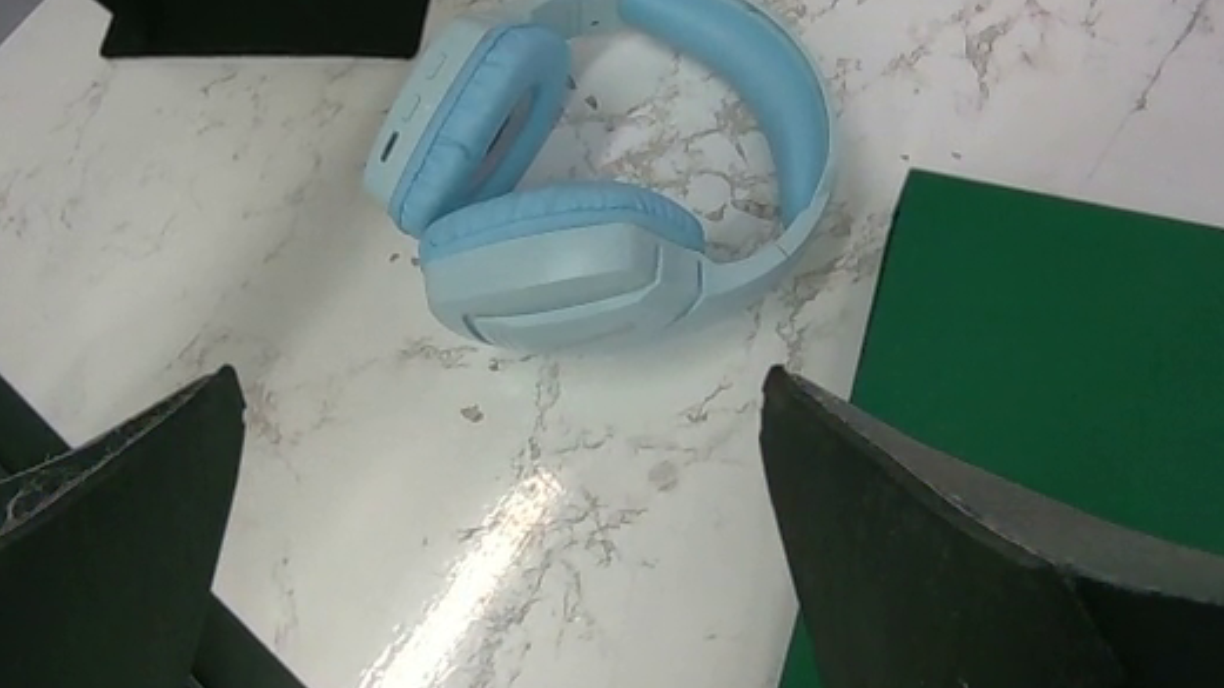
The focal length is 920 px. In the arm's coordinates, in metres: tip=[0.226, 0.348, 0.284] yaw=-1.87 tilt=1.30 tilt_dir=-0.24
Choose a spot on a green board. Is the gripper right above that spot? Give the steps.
Green board: at (1013, 297)
Going straight down, the gripper lands at: (651, 578)
Gap right in the picture ≈ 0.144 m
Gap up in the picture ≈ 0.084 m
Picture right, in the arm's axes = (cos(yaw), sin(yaw)) = (cos(-1.87), sin(-1.87)) = (-0.295, -0.956)
Picture up, in the arm's axes = (-sin(yaw), cos(yaw)) = (0.956, -0.295)
Move = gap right * picture right + gap up * picture up = 0.144 * (-0.295, -0.956) + 0.084 * (0.956, -0.295) = (0.038, -0.162) m
New position = tip + move = (0.226, 0.348) + (0.038, -0.162) = (0.264, 0.186) m
Distance to move = sqrt(0.038^2 + (-0.162)^2) = 0.166 m
Lined up (within 0.02 m)? 0.166 >= 0.02, so no
